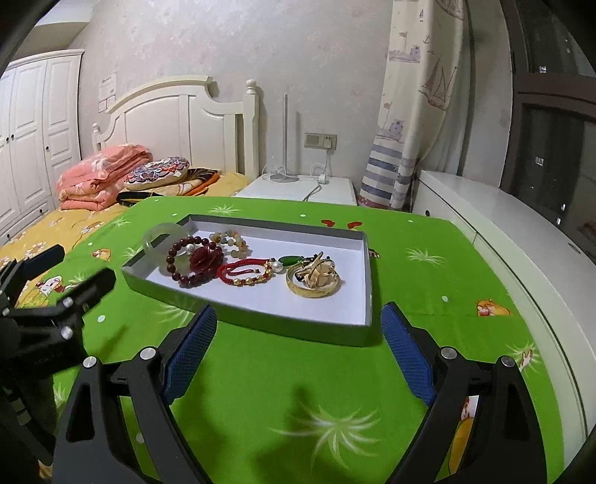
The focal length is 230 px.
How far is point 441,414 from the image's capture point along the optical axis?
4.3cm

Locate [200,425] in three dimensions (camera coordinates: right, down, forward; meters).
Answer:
(-0.075, 0.135, 0.122)

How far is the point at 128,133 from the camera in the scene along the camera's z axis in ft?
3.894

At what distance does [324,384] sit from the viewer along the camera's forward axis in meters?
0.162

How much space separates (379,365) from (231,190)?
3.460 ft

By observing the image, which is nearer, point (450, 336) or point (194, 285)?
point (450, 336)

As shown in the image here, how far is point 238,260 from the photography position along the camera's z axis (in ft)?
0.990

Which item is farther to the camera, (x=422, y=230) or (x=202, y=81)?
(x=202, y=81)

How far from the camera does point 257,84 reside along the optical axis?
103.0cm

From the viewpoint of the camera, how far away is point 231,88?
41.38 inches

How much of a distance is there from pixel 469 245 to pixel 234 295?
1.383 feet

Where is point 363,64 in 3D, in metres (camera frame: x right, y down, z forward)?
(0.337, -0.960, 0.901)

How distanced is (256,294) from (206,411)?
14.0 centimetres

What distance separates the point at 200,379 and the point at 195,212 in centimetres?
36.9

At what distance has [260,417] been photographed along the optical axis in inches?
5.33

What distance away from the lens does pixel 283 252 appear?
1.054 feet

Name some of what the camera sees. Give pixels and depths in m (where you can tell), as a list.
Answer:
- gold bangle (314, 284)
- tray (260, 316): 0.190 m

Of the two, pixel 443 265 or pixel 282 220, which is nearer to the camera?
pixel 443 265
